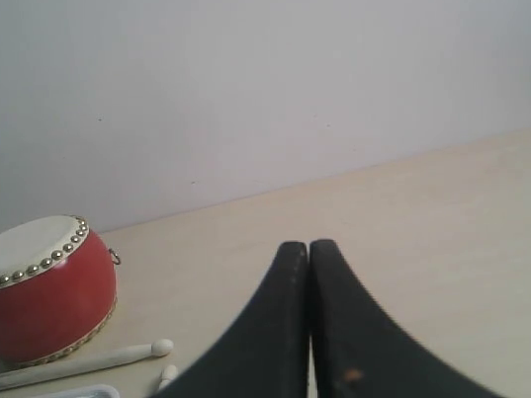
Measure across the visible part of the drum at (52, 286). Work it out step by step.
Actual size ≈ 13.8 cm
Edges: (52, 216), (52, 358)
Size in the image = 358 - 216 = 142 px
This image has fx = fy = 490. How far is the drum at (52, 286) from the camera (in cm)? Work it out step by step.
Depth = focal length * actual size / size in the image = 490 * 13.8 / 142 = 47.6 cm
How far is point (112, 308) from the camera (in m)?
0.51
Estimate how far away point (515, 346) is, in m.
0.37
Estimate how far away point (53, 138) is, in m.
0.64
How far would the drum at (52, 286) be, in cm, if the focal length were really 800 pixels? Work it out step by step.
Depth = focal length * actual size / size in the image = 800 * 13.8 / 142 = 77.7 cm
